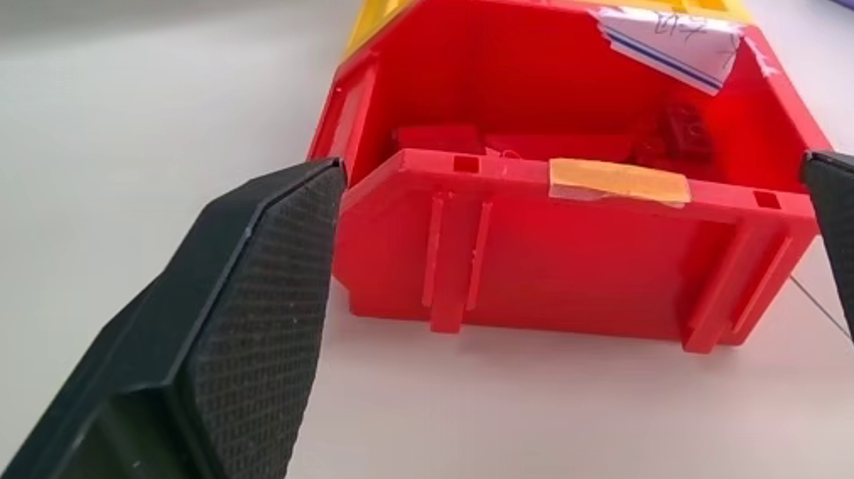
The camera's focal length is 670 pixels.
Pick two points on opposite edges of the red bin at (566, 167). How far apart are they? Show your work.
Physical size: about 12.6 cm
Endpoints: (544, 327), (589, 5)
Size in the image = sqrt((589 - 544)^2 + (327 - 5)^2) = 325 px
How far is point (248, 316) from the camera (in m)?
0.067
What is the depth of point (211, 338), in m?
0.060
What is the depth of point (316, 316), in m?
0.086
